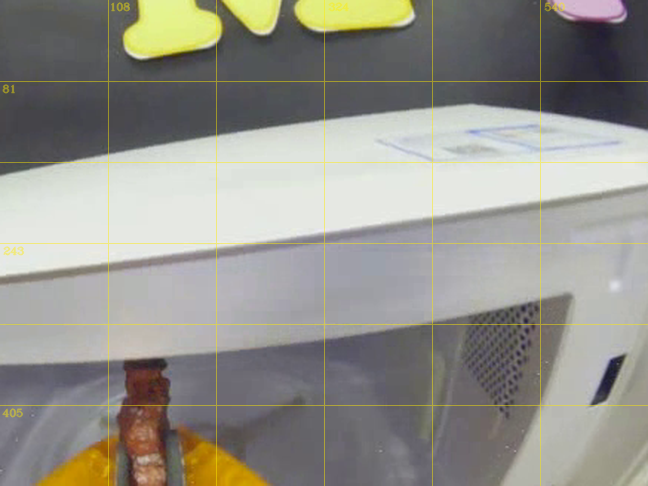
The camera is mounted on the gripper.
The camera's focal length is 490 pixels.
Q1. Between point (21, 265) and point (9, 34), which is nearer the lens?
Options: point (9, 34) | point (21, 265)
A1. point (21, 265)

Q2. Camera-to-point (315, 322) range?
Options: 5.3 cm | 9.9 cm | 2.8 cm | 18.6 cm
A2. 9.9 cm

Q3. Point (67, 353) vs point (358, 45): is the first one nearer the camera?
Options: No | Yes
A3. Yes

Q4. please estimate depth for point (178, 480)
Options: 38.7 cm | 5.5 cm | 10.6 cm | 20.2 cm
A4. 10.6 cm

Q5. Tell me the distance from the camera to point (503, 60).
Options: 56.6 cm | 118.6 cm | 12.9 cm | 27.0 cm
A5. 56.6 cm

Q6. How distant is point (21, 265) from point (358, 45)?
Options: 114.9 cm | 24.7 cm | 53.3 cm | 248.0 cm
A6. 53.3 cm

